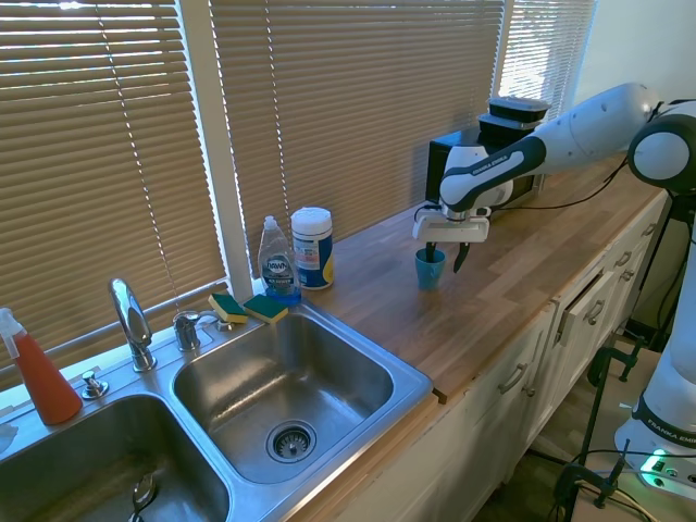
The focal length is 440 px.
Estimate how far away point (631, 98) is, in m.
0.689
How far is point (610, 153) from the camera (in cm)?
75.8
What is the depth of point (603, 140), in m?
0.734
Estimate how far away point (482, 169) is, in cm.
88.2
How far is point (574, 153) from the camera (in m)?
0.777
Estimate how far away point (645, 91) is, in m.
0.690
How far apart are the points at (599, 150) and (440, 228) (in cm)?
43.3
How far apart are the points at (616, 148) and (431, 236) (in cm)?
47.3
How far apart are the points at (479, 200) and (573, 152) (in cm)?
21.7
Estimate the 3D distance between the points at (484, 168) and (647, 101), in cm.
28.1
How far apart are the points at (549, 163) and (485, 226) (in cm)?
34.1
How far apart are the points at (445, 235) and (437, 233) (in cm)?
2.2
